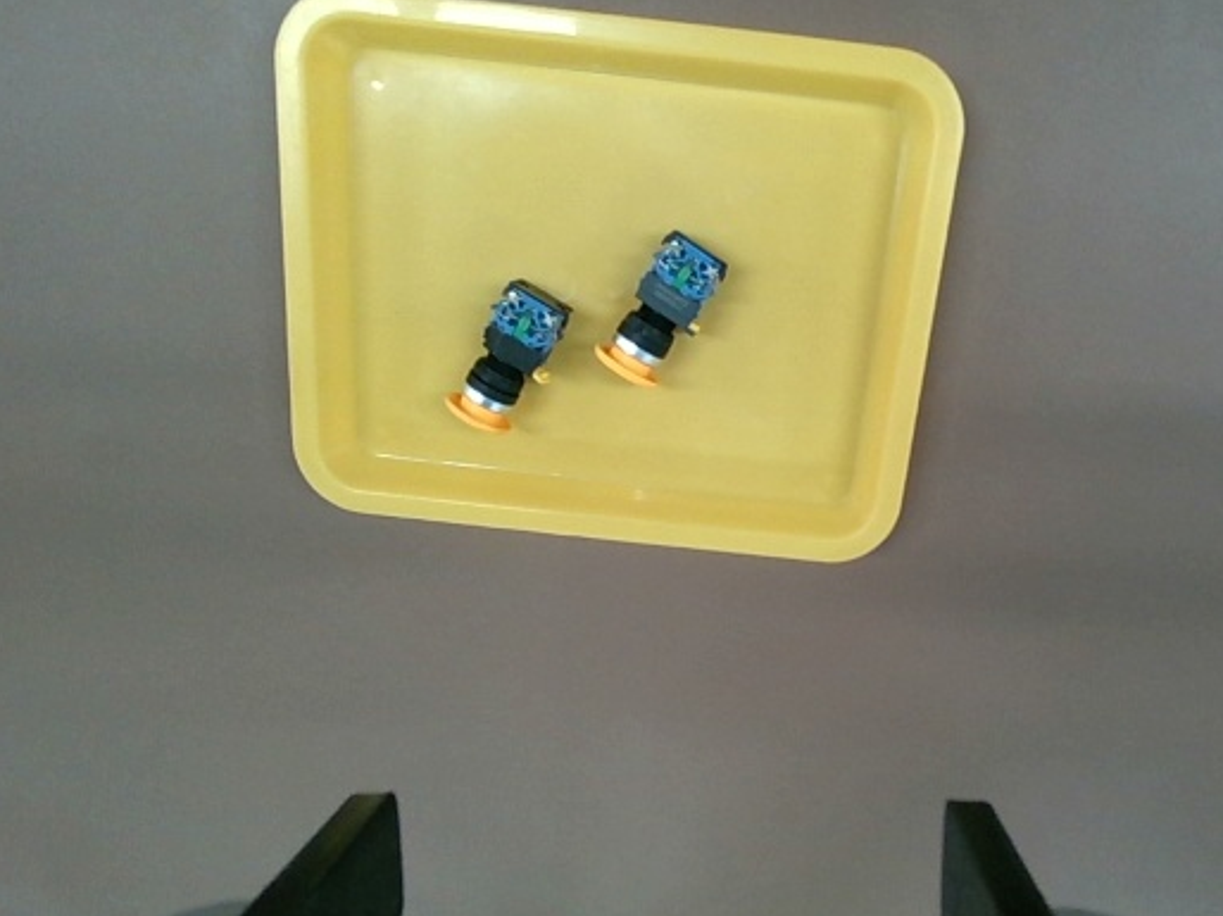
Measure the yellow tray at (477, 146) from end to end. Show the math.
Physical span ≈ 33.1 cm
Edge pixels: (286, 241), (932, 312)
Span in the image = sqrt((932 - 286)^2 + (312 - 241)^2) = 650 px
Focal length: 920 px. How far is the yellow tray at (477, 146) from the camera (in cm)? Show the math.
Depth = focal length * physical span / span in the image = 920 * 33.1 / 650 = 46.8 cm
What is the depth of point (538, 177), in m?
0.481
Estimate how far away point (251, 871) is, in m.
0.623
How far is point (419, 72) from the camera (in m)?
0.465
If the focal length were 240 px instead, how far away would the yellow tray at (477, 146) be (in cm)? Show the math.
Depth = focal length * physical span / span in the image = 240 * 33.1 / 650 = 12.2 cm
